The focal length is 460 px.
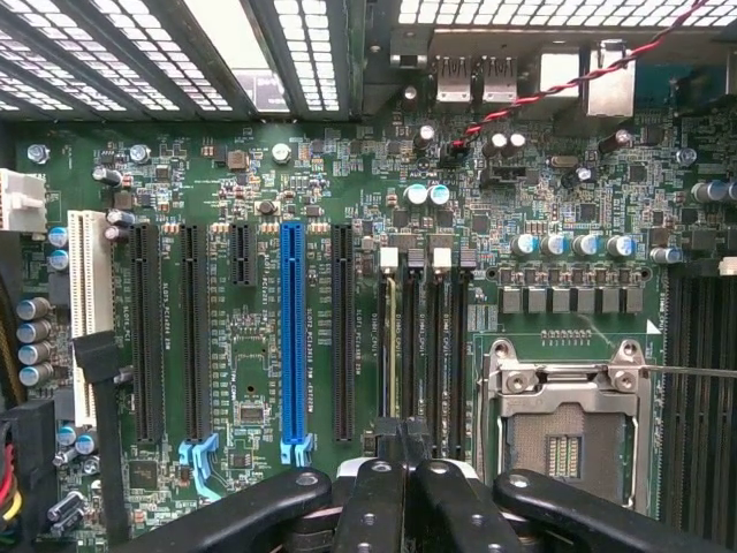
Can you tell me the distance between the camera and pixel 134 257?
182 millimetres

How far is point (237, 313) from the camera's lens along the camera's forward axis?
0.631 ft

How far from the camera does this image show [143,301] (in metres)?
0.185

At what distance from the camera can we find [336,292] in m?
0.187

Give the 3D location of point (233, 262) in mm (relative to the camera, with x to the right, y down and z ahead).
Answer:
(-54, -8, 183)

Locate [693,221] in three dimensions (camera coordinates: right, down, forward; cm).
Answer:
(14.0, -2.6, 19.3)

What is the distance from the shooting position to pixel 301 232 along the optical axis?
0.597 feet

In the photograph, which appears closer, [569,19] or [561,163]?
[569,19]

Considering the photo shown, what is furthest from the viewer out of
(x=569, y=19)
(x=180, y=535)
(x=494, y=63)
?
(x=494, y=63)

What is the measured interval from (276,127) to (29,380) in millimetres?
146

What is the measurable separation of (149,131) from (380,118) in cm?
9.6

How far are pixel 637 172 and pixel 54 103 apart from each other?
0.233m

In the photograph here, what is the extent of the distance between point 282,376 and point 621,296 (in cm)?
14.6

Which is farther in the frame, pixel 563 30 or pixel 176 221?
pixel 176 221

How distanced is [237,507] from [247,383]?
0.369 ft

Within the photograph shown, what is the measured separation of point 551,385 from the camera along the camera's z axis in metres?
0.191

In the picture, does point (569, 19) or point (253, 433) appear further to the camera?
point (253, 433)

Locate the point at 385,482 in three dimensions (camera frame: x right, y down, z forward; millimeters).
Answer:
(4, 43, 98)

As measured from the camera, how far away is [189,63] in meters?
0.133

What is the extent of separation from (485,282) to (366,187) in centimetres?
6.4

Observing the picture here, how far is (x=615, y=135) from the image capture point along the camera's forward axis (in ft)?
0.594

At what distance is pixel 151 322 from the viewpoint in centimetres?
18.7

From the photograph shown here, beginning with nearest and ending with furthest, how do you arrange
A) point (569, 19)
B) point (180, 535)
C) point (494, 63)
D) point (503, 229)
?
point (180, 535), point (569, 19), point (494, 63), point (503, 229)
